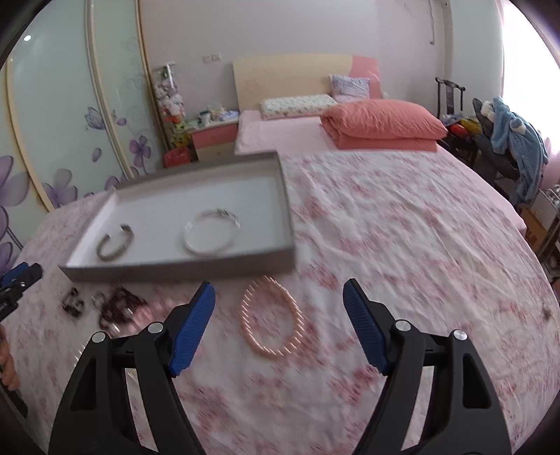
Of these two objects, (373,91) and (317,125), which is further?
(373,91)

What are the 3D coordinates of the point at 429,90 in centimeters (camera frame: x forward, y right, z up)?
(179.7, 188.6, 172.2)

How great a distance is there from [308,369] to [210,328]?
0.279ft

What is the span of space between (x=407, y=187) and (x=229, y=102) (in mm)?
2112

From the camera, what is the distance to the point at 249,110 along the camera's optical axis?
74.36 inches

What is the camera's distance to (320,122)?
144.8 centimetres

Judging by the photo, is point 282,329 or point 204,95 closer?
point 282,329

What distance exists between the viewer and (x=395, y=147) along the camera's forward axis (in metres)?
1.002

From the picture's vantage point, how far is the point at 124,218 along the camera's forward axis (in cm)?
28.8

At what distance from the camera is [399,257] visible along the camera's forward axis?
0.192m

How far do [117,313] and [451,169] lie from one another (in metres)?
0.574

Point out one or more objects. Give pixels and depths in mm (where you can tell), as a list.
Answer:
- pink pearl bracelet (270, 320)
- wide silver cuff (115, 247): 238 mm
- thin silver bangle (211, 236)

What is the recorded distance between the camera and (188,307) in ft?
0.269

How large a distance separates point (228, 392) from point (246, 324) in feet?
0.191

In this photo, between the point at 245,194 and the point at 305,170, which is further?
the point at 305,170

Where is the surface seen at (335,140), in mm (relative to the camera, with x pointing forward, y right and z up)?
(1161, 325, 504)

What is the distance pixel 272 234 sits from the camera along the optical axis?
9.10 inches

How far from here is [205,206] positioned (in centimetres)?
28.2
